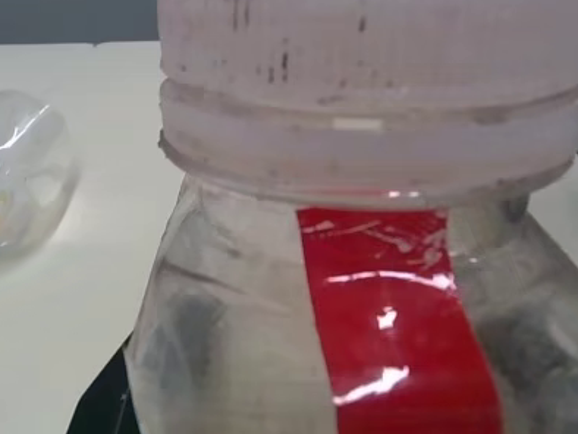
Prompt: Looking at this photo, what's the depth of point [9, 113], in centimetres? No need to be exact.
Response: around 30 cm

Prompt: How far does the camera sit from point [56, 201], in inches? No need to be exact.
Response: around 12 in

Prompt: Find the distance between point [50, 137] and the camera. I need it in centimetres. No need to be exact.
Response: around 32 cm

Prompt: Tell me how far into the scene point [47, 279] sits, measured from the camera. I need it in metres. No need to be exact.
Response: around 0.28 m

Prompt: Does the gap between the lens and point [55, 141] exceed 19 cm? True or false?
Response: true

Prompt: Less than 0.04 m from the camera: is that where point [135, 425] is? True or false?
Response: false

